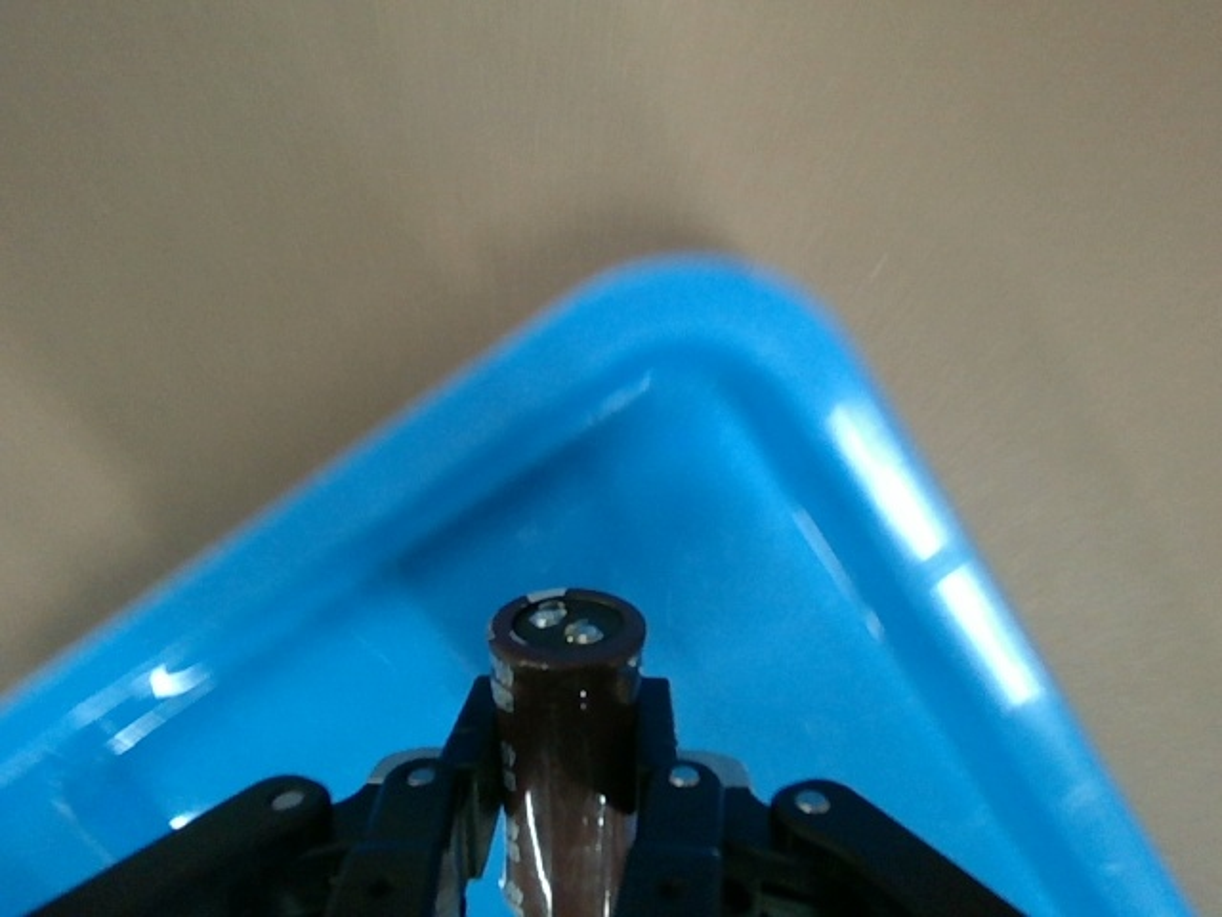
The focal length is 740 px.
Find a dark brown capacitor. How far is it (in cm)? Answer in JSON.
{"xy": [566, 644], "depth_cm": 13.1}
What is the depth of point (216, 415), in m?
0.17
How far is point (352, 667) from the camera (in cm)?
18.6
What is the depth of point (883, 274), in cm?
15.7
